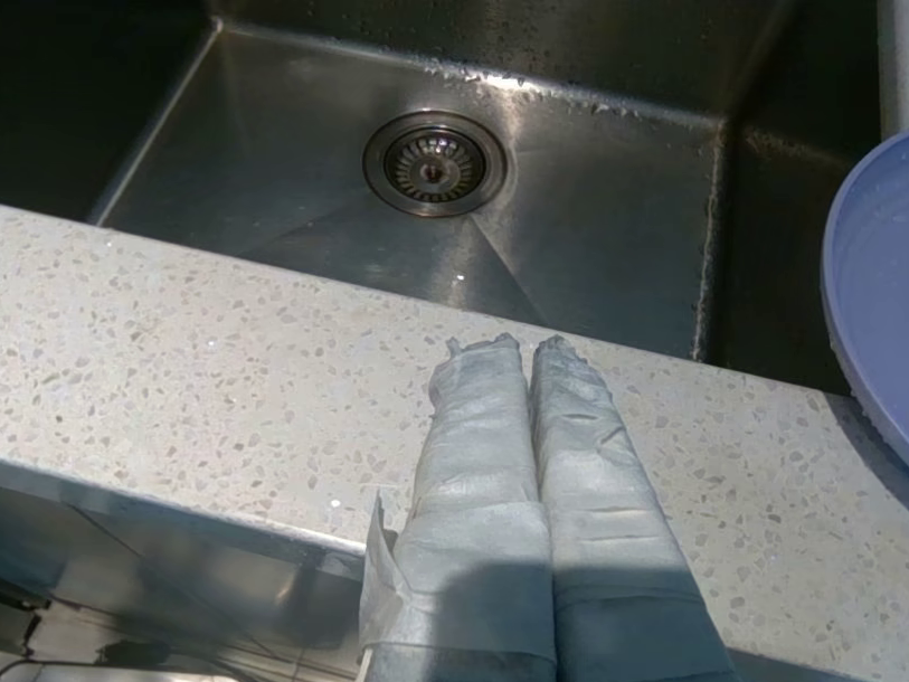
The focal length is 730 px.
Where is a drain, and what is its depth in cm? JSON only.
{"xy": [432, 152], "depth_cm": 64.0}
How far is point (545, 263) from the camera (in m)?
0.582
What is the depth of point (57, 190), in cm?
52.8
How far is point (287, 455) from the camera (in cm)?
24.5
